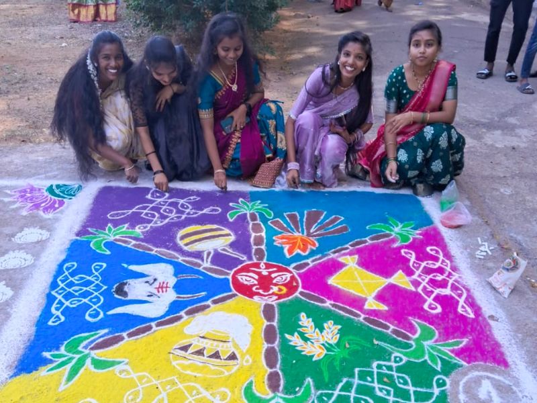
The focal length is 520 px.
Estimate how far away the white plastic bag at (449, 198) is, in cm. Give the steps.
Edges: (454, 180), (441, 212)
Physical size ~ 19.9 cm
Apparent size = sqrt((454 - 441)**2 + (212 - 180)**2) = 35 px
Depth = focal length * physical size / apparent size = 520 * 19.9 / 35 = 295.7 cm
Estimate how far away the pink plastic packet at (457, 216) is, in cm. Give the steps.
Edges: (443, 226), (466, 208)
Physical size ~ 16.0 cm
Apparent size = sqrt((466 - 443)**2 + (226 - 208)**2) = 29 px
Depth = focal length * physical size / apparent size = 520 * 16.0 / 29 = 286.9 cm
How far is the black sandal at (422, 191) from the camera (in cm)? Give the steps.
Edges: (412, 190), (433, 190)
Physical size ~ 12.7 cm
Apparent size = 433 - 412 = 21 px
Depth = focal length * physical size / apparent size = 520 * 12.7 / 21 = 314.5 cm
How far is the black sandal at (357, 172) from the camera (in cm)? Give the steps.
Edges: (346, 169), (368, 176)
Physical size ~ 15.0 cm
Apparent size = sqrt((368 - 346)**2 + (176 - 169)**2) = 23 px
Depth = focal length * physical size / apparent size = 520 * 15.0 / 23 = 339.1 cm
